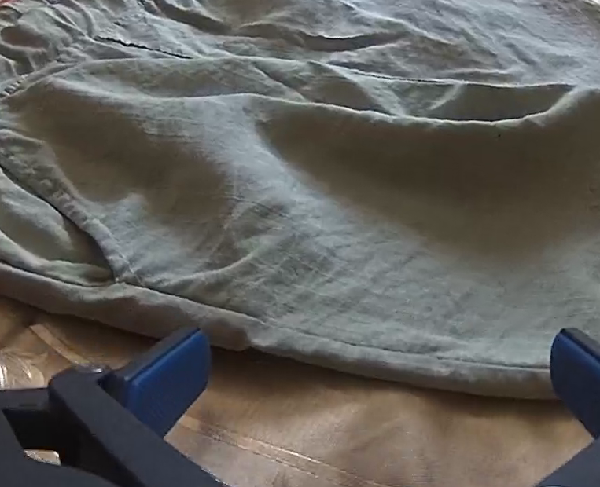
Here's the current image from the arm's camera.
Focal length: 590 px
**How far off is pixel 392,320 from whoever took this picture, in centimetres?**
18.5

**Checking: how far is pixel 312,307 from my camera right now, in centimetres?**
18.0

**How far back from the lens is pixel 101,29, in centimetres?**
31.7

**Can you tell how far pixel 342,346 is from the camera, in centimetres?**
17.1

